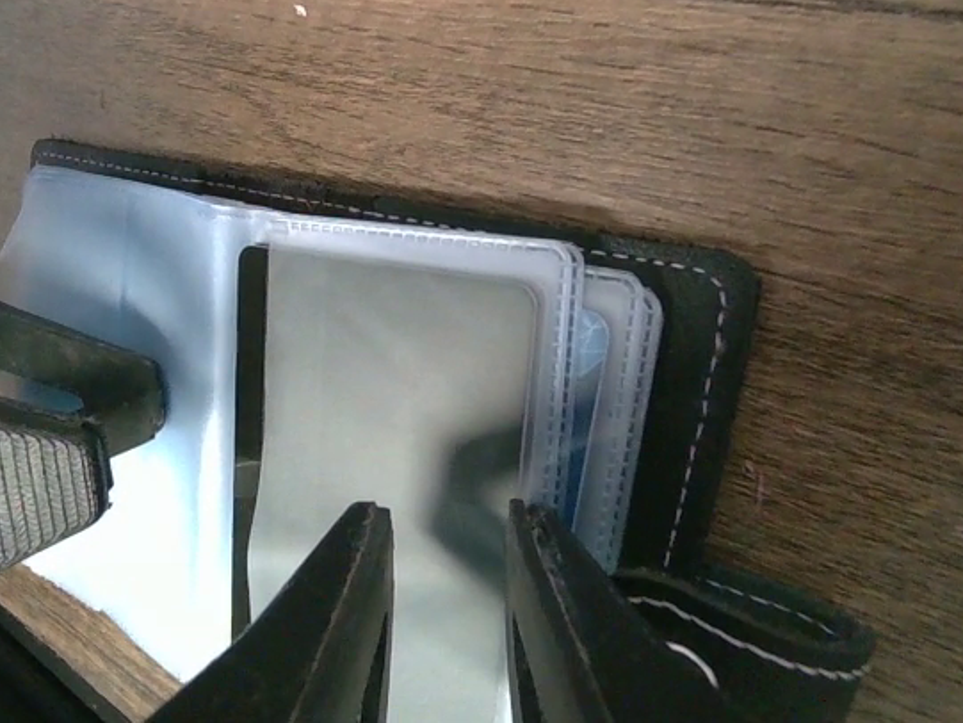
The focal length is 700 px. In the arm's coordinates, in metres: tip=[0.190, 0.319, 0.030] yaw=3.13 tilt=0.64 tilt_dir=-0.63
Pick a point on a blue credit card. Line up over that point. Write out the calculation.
Blue credit card: at (593, 339)
Spot straight below the gripper: (468, 532)
Offset right in the picture ≈ 0.017 m
Offset up in the picture ≈ 0.029 m
Picture right, in the arm's axes = (cos(yaw), sin(yaw)) = (cos(3.13), sin(3.13)) = (-1.000, 0.012)
Picture up, in the arm's axes = (-sin(yaw), cos(yaw)) = (-0.012, -1.000)
Move = offset right · picture right + offset up · picture up = 0.017 · (-1.000, 0.012) + 0.029 · (-0.012, -1.000) = (-0.017, -0.029) m
Goal = tip + move = (0.190, 0.319) + (-0.017, -0.029) = (0.173, 0.290) m
Distance to move = √((-0.017)² + (-0.029)²) = 0.034 m
Lined up before the move (within 0.02 m)? 0.034 ≥ 0.02, so no
